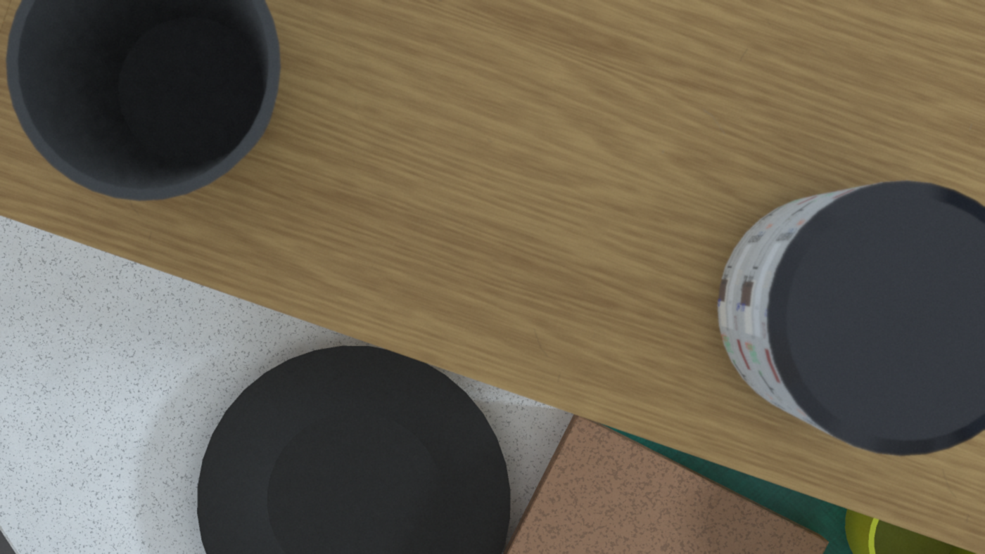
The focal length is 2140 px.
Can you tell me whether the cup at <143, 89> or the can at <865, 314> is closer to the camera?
The can
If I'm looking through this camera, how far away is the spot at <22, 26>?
54.1cm
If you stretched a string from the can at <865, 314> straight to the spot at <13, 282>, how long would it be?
80.1cm
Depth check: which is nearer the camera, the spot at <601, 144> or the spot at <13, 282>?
The spot at <601, 144>
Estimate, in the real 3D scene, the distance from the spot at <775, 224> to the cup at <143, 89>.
19.0cm
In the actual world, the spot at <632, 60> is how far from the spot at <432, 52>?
5.9cm
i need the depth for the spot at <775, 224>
57.2cm
